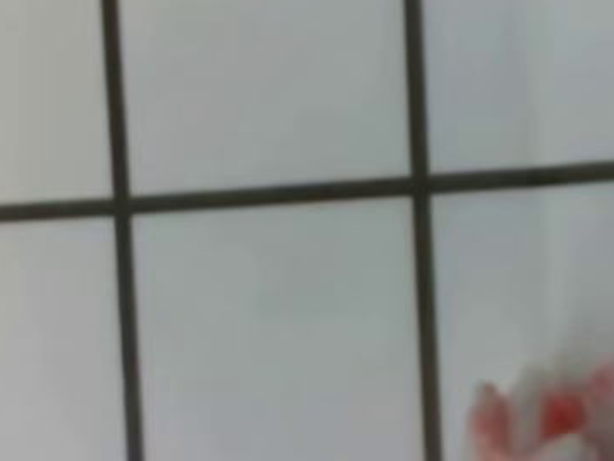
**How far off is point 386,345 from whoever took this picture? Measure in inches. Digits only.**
5.6

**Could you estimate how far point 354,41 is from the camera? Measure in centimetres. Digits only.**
14.6

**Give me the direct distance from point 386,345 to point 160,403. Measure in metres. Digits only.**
0.033

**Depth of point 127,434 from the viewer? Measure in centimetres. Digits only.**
14.8

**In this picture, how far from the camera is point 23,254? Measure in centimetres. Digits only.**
15.2

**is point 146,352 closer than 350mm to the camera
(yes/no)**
yes

